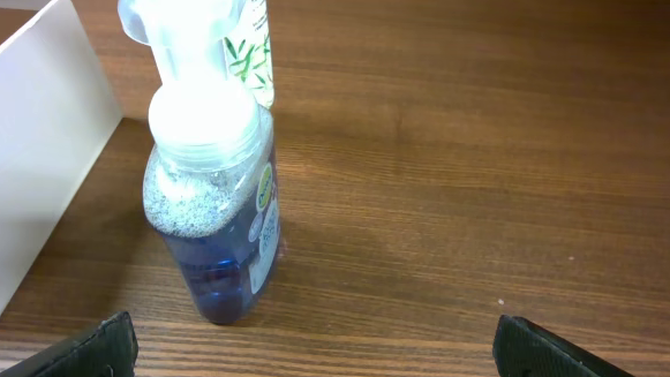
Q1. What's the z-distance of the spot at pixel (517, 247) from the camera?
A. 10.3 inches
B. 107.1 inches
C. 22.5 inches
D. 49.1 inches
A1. A.

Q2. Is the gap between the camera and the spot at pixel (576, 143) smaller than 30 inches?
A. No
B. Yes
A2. B.

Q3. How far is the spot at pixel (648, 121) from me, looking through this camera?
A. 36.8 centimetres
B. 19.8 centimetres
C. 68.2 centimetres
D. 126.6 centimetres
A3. A.

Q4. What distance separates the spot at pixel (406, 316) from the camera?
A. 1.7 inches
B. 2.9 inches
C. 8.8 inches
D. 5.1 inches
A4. C.

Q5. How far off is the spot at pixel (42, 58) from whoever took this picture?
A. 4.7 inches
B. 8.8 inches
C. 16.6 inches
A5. B.

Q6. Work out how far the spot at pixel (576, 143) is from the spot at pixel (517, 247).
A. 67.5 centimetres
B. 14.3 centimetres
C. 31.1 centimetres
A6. B.

